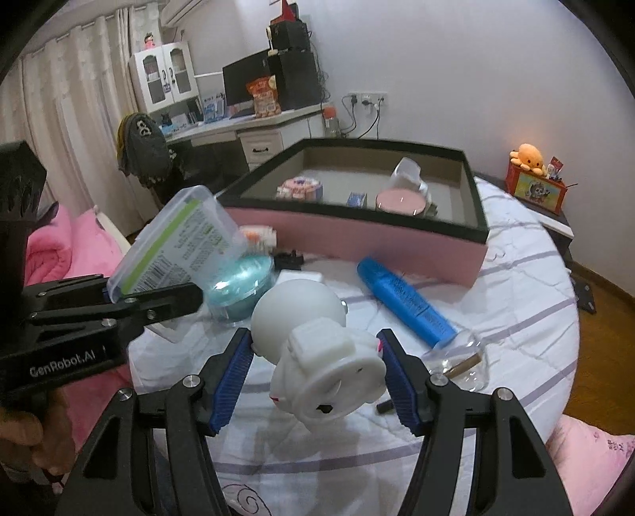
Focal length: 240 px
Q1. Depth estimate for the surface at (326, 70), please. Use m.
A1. About 1.137 m.

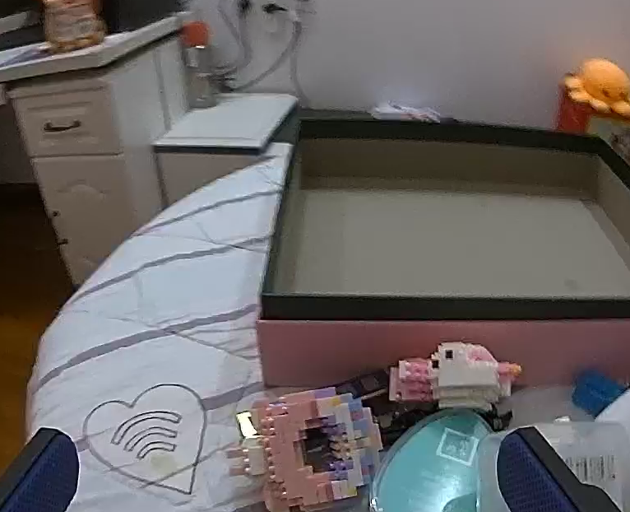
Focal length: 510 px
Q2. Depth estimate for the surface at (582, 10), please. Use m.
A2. About 1.186 m.

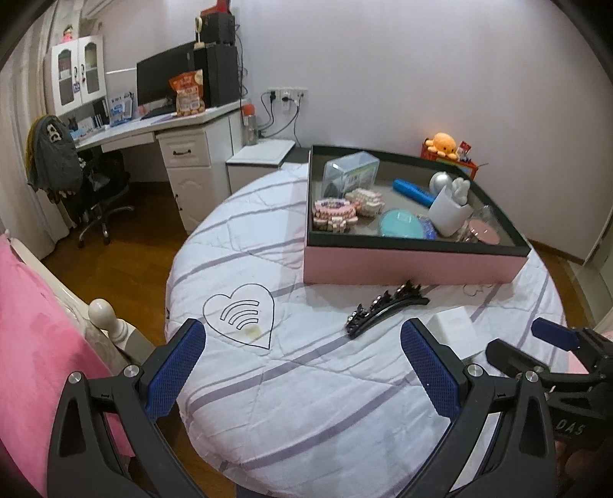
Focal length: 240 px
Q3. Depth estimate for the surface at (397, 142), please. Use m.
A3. About 1.259 m.

